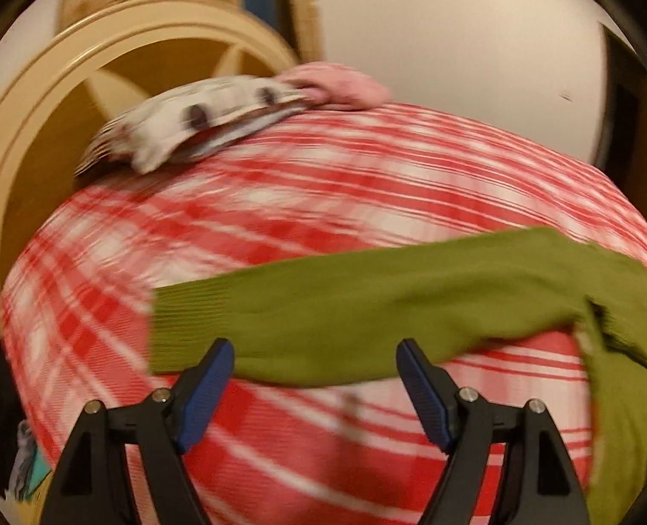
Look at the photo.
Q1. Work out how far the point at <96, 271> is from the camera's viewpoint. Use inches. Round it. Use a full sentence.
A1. From where the picture was taken, the point at <96, 271> is about 8 in away.

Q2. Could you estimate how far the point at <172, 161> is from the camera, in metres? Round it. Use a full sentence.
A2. The point at <172, 161> lies at roughly 0.43 m from the camera.

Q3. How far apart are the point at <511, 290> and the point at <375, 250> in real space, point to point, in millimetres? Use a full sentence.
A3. The vector from the point at <511, 290> to the point at <375, 250> has a length of 127 mm.

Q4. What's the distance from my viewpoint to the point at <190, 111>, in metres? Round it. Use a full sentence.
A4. The camera is separated from the point at <190, 111> by 0.36 m.

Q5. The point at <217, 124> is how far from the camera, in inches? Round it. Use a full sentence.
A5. From the viewpoint of this photo, the point at <217, 124> is 17 in away.

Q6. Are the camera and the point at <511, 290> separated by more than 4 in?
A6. yes

